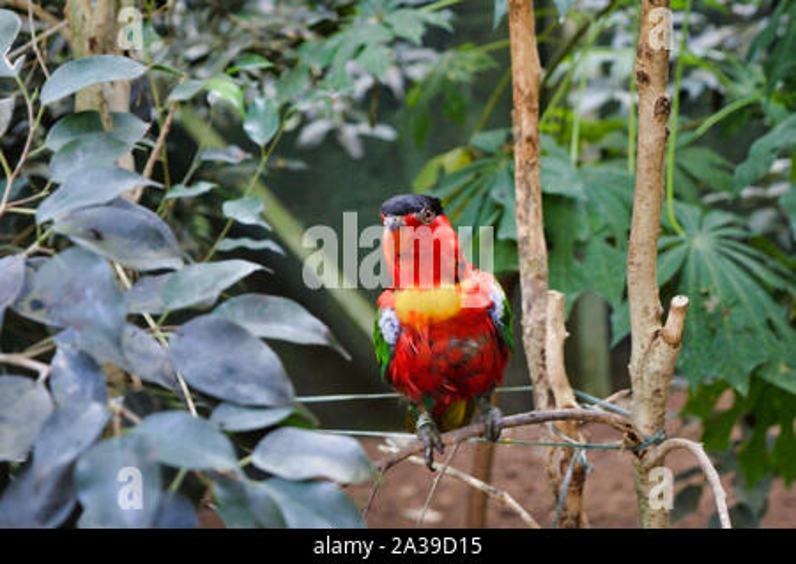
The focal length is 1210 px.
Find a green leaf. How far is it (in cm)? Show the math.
Position in the image: (278, 320)
Endpoints: (223, 303), (349, 356)
Size in the image = sqrt((349 - 223)**2 + (356 - 303)**2) = 137 px
Actual size ~ 9.8 cm
Depth = focal length * actual size / size in the image = 1210 * 9.8 / 137 = 86.6 cm
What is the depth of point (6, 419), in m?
0.81
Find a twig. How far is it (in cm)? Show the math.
Position in the image: (520, 419)
Endpoints: (375, 465), (623, 416)
Size in the image = sqrt((623 - 375)**2 + (465 - 416)**2) = 253 px
Actual size ~ 22.5 cm
Depth = focal length * actual size / size in the image = 1210 * 22.5 / 253 = 107.6 cm
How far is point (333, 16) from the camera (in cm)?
153.4
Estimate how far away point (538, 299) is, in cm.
120.6
